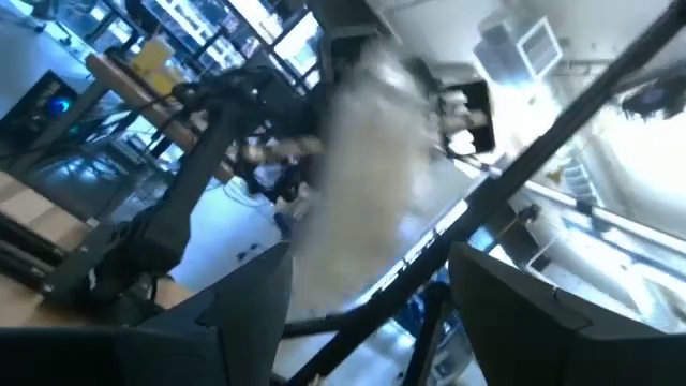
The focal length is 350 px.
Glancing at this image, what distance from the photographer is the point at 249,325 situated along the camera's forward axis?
0.066m

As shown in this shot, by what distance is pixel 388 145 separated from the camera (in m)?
0.218

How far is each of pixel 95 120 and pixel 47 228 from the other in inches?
74.74

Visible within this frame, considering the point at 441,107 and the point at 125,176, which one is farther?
the point at 125,176

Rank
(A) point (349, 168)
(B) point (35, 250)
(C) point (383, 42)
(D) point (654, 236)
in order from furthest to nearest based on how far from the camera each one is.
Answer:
(D) point (654, 236) → (B) point (35, 250) → (C) point (383, 42) → (A) point (349, 168)

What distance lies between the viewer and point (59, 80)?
1.887m

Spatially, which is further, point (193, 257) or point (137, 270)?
point (193, 257)

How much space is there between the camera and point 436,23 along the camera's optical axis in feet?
12.238

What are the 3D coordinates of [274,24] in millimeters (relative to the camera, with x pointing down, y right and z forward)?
(-1996, -814, 4002)

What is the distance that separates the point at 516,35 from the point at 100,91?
2663 mm

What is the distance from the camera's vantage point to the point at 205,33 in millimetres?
3686

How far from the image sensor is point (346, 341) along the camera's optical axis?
0.606m

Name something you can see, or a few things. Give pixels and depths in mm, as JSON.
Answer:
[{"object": "blurred packet", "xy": [369, 171], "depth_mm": 217}]

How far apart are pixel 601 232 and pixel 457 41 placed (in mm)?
2483

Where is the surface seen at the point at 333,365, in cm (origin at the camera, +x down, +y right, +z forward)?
(29.7, -2.0, 60.9)

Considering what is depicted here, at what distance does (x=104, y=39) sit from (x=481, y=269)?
170.68 inches

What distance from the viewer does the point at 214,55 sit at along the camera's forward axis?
3764 millimetres

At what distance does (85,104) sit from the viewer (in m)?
1.465
